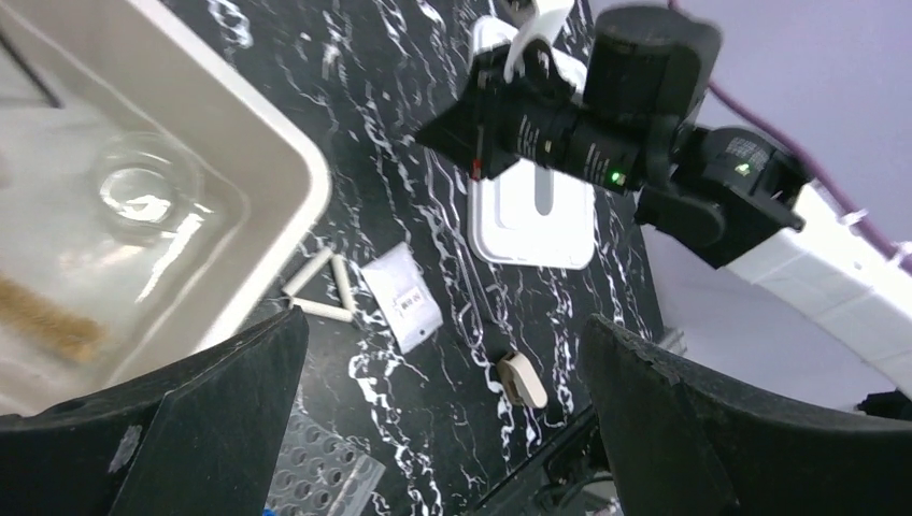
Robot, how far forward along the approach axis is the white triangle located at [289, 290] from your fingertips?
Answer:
About 15 centimeters
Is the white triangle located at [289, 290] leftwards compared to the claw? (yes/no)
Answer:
Yes
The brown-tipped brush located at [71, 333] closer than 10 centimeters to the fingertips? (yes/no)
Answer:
No
